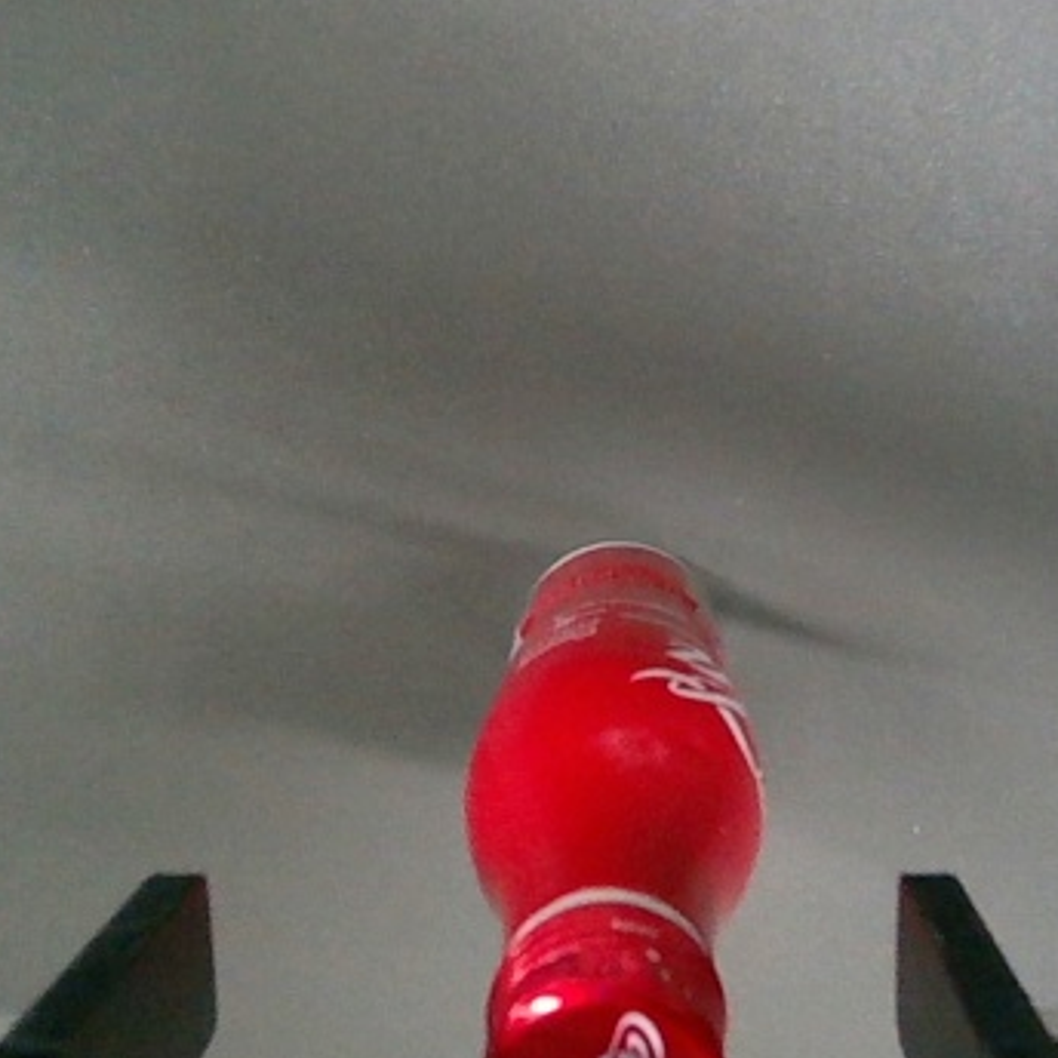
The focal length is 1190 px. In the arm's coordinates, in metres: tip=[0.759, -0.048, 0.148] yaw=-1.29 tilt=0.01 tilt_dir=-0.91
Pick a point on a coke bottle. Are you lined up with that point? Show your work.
Coke bottle: pixel (613, 813)
Spot straight below the gripper: (539, 897)
Offset right in the picture ≈ 0.009 m
Offset up in the picture ≈ 0.008 m
Picture right, in the arm's axes = (cos(yaw), sin(yaw)) = (cos(-1.29), sin(-1.29)) = (0.277, -0.961)
Picture up, in the arm's axes = (-sin(yaw), cos(yaw)) = (0.961, 0.277)
Move = offset right × picture right + offset up × picture up = 0.009 × (0.277, -0.961) + 0.008 × (0.961, 0.277) = (0.010, -0.006) m
Goal = tip + move = (0.759, -0.048) + (0.010, -0.006) = (0.769, -0.054) m
Length of the move = √(0.010² + (-0.006)²) = 0.012 m
Lined up (within 0.02 m)? 0.012 < 0.02, so yes
